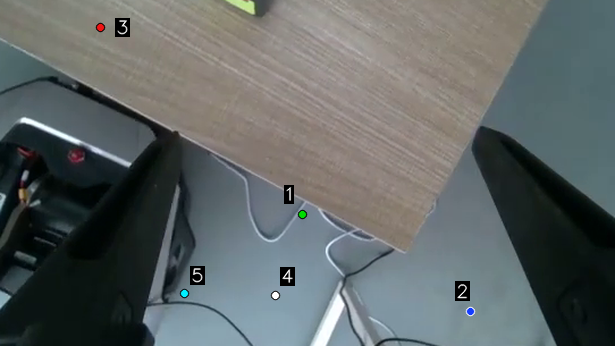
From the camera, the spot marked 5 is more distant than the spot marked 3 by 82.1cm.
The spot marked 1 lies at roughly 111.6cm from the camera.
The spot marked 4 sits 113.3cm from the camera.
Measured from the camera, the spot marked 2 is 122.0cm away.
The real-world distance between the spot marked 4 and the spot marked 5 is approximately 26.7cm.
